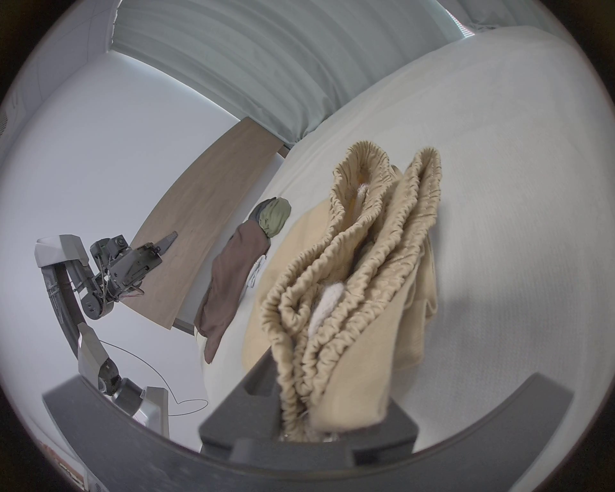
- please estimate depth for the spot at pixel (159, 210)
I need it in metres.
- ~0.700 metres
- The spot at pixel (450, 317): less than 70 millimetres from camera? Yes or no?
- no
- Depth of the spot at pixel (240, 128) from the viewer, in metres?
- ~1.039 metres
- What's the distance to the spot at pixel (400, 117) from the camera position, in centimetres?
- ~24.9 centimetres
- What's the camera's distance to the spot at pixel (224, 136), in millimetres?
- ~965 millimetres
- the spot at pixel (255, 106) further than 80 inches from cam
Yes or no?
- no
